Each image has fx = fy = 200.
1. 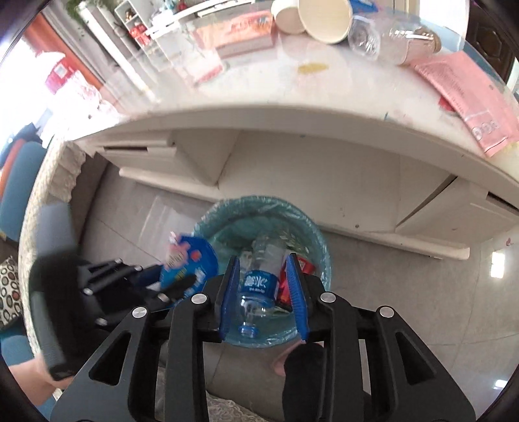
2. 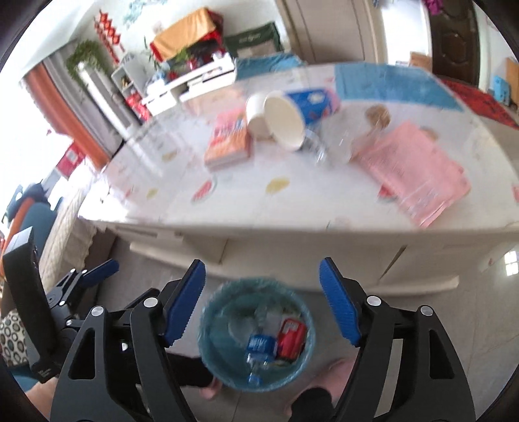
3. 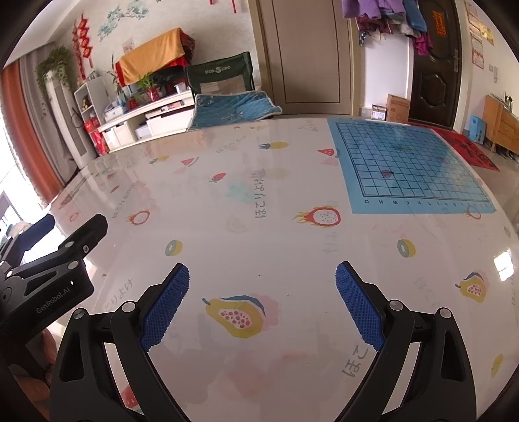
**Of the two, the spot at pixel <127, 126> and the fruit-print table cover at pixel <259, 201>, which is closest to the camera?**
the fruit-print table cover at pixel <259, 201>

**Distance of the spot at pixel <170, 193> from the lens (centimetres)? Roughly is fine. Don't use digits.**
thirty-three centimetres

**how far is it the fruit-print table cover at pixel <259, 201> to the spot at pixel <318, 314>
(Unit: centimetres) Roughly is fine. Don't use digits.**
seventeen centimetres

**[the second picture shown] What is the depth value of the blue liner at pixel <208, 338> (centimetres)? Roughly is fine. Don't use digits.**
thirty-seven centimetres

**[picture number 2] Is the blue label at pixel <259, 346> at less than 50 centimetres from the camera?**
yes

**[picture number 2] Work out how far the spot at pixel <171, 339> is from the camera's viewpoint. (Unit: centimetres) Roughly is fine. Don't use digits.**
six centimetres

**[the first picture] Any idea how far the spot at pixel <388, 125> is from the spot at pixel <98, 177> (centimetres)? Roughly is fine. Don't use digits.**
one hundred thirty-five centimetres

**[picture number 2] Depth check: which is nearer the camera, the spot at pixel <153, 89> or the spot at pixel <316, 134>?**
the spot at pixel <316, 134>

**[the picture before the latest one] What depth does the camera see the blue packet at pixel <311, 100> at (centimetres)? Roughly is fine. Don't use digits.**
twenty-six centimetres

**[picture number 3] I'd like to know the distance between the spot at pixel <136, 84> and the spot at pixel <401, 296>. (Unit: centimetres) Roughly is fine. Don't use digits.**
two hundred twenty-nine centimetres

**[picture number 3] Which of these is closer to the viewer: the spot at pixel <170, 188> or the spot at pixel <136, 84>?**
the spot at pixel <170, 188>

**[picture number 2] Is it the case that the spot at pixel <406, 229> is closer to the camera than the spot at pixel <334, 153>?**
yes

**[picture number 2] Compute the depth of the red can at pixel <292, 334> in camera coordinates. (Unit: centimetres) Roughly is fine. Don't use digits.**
thirty-nine centimetres

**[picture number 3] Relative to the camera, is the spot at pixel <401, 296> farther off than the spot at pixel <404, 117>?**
no

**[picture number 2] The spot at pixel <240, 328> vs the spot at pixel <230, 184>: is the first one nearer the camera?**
no

